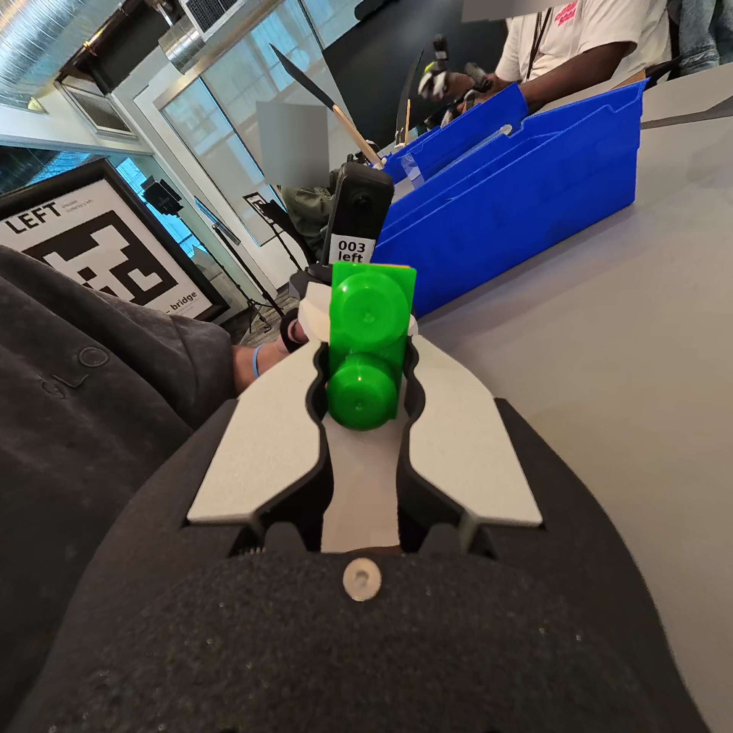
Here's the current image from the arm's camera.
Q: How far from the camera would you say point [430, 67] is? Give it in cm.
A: 102.5 centimetres
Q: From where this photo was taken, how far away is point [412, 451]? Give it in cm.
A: 7.6 centimetres
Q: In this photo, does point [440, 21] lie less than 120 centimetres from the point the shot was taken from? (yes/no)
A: no
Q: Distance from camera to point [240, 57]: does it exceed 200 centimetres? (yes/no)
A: yes
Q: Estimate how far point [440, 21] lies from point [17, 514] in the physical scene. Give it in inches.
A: 169.0 inches
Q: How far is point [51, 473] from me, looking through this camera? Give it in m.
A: 0.226 metres
